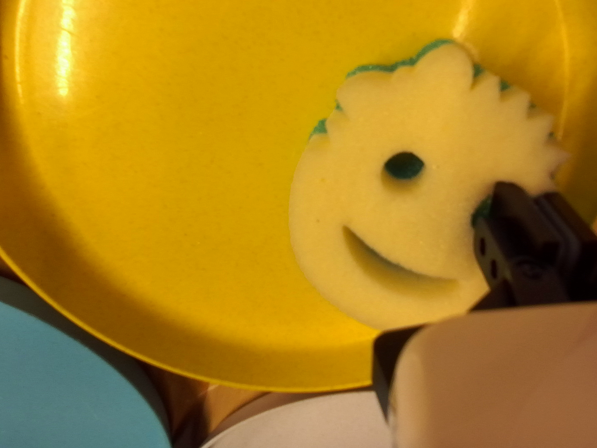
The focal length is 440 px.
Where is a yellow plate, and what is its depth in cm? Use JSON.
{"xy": [139, 106], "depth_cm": 17.1}
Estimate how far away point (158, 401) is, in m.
0.24
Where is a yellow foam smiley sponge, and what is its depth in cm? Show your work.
Location: (437, 131)
Endpoints: (336, 305), (489, 73)
Size in pixels = sqrt((489 - 336)**2 + (305 - 73)**2) = 278 px
True size ~ 9.7 cm
Depth = focal length * true size / size in pixels = 440 * 9.7 / 278 = 15.4 cm
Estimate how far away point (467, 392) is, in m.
0.07
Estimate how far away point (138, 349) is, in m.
0.21
